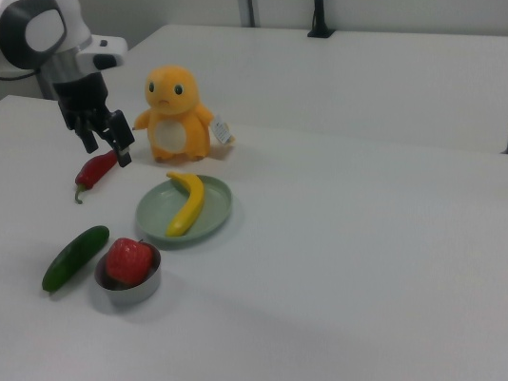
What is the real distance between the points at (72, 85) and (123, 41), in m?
0.101
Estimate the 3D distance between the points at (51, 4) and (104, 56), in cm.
10.9
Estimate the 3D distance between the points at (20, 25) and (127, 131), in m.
0.245
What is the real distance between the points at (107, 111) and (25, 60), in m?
0.186
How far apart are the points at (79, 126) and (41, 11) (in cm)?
24.9
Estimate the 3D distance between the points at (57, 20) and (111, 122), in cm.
17.7
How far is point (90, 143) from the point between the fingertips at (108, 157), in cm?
4.6
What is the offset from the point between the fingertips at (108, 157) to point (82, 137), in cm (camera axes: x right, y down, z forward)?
-4.6, -3.4, 0.2
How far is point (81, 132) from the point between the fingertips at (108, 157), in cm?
6.2
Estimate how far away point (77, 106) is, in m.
0.885
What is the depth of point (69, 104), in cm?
88.6
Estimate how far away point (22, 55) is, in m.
0.737
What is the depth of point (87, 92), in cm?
87.8
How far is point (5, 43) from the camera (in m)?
0.722
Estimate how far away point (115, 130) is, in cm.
89.2
